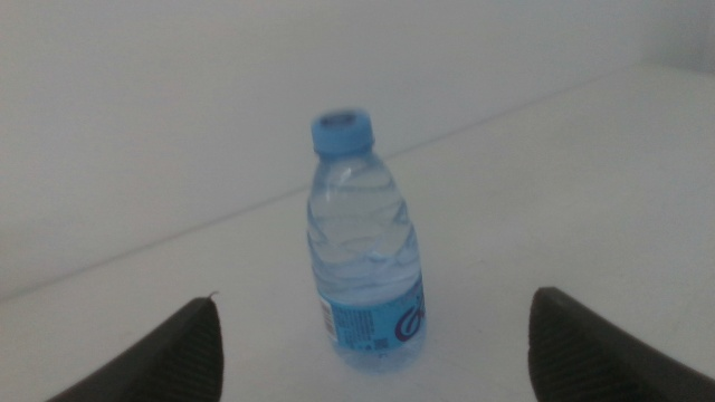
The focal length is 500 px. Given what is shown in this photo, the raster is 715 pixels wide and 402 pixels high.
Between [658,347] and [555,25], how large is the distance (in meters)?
0.44

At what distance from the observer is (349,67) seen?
52.2 centimetres

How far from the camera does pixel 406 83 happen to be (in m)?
0.56

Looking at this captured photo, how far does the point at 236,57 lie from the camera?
1.531ft

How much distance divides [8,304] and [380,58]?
1.372 feet

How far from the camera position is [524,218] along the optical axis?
439 mm

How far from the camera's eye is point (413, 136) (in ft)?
1.97

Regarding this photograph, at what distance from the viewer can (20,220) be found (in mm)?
446

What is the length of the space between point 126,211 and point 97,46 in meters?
0.15

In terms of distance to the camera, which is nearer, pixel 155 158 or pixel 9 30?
pixel 9 30

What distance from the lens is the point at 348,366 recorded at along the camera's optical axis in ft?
1.09

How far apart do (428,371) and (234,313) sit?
0.16 m

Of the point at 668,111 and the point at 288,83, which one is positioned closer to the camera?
the point at 288,83

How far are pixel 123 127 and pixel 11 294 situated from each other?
19.0 cm

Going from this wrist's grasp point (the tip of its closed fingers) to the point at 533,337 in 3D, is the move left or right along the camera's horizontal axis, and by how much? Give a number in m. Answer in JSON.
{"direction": "right", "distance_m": 0.035}

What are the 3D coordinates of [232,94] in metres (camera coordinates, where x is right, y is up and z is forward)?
(-0.123, 0.104, 0.480)

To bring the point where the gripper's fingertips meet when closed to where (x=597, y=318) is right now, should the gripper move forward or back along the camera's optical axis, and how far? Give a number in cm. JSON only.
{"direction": "back", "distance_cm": 2.0}

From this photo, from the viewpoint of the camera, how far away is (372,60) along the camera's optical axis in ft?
1.74

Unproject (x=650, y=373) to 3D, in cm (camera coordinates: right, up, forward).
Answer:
(4.4, -2.6, 7.9)

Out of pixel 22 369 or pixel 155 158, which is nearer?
pixel 22 369

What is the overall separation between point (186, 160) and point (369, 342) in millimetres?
284

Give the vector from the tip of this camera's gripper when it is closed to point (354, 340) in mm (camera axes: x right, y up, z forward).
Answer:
(-9, -54, 186)

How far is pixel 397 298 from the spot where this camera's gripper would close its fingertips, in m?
0.17

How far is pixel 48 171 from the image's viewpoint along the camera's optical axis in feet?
1.44

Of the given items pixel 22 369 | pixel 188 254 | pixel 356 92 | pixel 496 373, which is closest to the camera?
pixel 496 373

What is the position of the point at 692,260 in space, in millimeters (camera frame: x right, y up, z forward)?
(237, -41, 365)

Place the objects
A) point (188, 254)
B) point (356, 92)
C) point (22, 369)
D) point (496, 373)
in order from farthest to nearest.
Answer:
point (356, 92) → point (188, 254) → point (22, 369) → point (496, 373)
